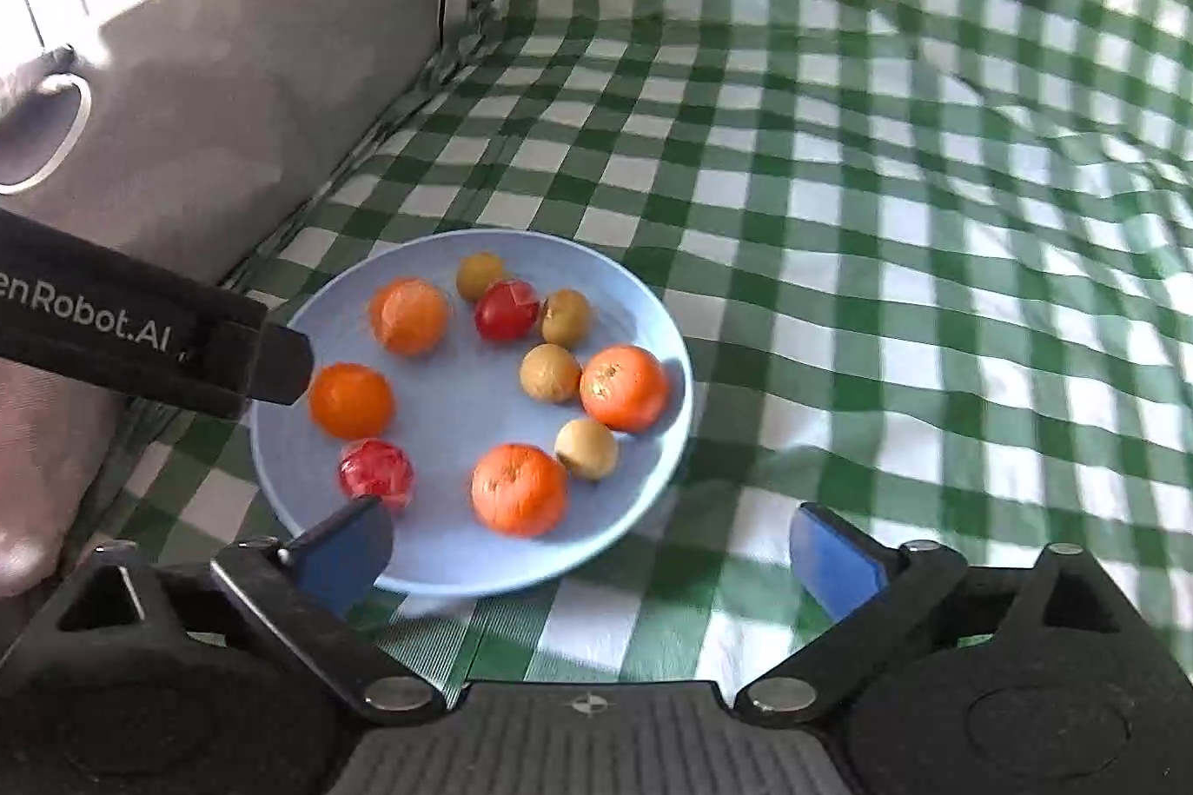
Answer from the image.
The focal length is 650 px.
width of the orange fruit located at 520,482?

1.4 inches.

Find the true width of the small round yellow-brown fruit located at 587,447.

1.0 inches.

Which is closer: the checked cloth, the small yellow fruit located at 548,372?

The small yellow fruit.

Find the true width of the small yellow fruit located at 548,372.

1.0 inches.

